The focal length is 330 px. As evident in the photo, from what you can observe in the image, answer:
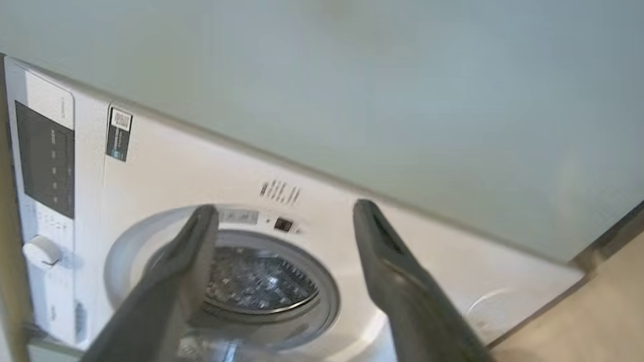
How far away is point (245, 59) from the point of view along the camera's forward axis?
31.0cm

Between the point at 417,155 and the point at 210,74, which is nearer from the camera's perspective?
the point at 210,74

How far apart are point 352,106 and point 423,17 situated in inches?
3.96

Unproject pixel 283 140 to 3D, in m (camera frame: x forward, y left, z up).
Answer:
(0.360, 0.042, 0.044)

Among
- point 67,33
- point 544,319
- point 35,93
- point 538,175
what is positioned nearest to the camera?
point 67,33

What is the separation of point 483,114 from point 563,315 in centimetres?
42.0

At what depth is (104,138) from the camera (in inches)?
13.80

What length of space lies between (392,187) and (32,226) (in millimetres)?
505

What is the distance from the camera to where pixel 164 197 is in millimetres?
399

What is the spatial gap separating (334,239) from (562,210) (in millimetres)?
280

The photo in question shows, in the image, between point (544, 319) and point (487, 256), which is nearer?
point (487, 256)

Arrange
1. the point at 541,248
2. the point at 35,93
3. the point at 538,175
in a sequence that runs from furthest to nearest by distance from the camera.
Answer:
the point at 541,248 > the point at 538,175 > the point at 35,93

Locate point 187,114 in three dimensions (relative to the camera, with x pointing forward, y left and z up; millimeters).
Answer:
(336, 142, 69)

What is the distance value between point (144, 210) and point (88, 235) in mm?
109

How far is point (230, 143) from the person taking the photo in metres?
0.361

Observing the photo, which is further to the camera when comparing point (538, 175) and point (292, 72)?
point (538, 175)

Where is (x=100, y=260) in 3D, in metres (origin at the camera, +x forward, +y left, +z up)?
(0.469, 0.333, -0.122)

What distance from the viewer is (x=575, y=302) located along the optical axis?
55.7 cm

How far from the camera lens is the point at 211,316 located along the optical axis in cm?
62.2

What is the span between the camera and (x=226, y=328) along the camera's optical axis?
24.54 inches

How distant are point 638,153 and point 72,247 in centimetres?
73.1

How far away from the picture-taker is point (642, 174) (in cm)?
40.1

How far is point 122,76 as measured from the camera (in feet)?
1.020
